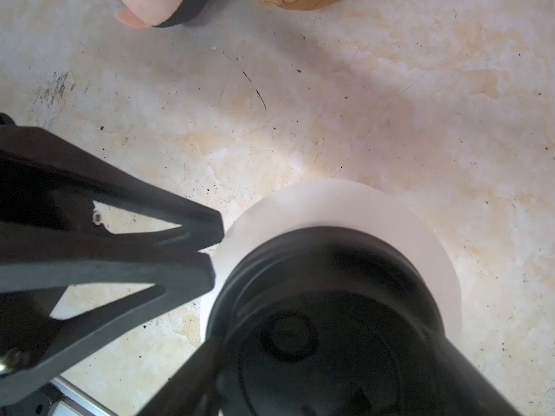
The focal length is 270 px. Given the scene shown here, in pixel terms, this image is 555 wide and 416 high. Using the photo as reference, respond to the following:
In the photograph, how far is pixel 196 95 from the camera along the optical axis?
323mm

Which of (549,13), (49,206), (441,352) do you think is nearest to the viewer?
(441,352)

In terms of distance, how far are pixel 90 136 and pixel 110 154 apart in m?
0.032

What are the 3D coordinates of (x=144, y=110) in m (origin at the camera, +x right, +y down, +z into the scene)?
(-0.146, -0.103, 0.335)

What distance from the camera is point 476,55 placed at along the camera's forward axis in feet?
0.847

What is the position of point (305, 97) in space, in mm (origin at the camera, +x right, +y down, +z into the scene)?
(33, -113, 297)

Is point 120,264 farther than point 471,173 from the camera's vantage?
No

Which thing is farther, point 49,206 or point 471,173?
point 471,173

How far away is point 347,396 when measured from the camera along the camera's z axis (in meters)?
0.086

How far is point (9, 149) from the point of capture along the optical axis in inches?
4.35

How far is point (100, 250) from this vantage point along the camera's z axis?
0.092 metres

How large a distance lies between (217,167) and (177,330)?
0.580 feet

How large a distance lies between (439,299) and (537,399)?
296 mm

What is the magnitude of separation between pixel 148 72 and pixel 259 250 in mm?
313

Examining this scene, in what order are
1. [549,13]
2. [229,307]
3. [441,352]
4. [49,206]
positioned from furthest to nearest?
[549,13] > [49,206] > [229,307] > [441,352]

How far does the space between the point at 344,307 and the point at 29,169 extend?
0.119 m

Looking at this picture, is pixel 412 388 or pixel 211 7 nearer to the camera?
pixel 412 388

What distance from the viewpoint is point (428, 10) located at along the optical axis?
0.268 meters

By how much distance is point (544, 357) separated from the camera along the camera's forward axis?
245 millimetres

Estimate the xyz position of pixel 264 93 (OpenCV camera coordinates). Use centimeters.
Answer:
(-1.2, -11.9, 30.6)

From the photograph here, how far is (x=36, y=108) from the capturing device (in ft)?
1.189

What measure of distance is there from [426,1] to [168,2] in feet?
0.856

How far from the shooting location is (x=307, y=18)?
295mm
